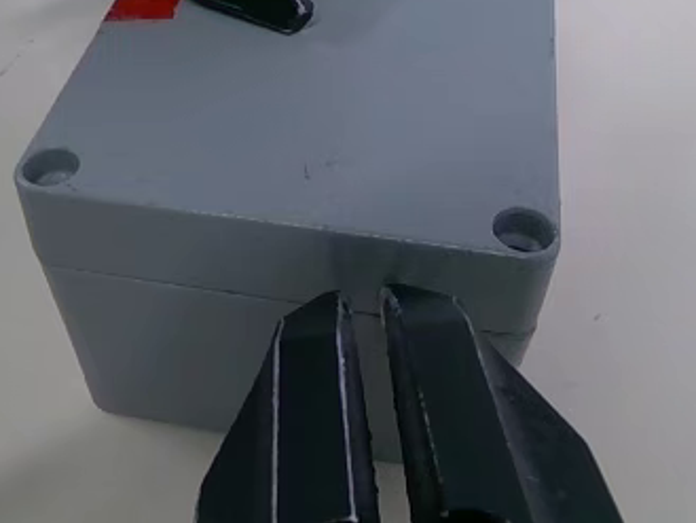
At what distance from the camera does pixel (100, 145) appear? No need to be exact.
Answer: 10 cm
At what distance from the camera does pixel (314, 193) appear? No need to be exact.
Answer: 10 cm
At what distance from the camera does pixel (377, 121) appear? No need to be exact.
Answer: 11 cm
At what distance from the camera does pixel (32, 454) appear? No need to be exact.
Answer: 13 cm
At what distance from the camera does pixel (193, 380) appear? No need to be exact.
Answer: 12 cm
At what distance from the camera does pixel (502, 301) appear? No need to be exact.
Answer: 10 cm
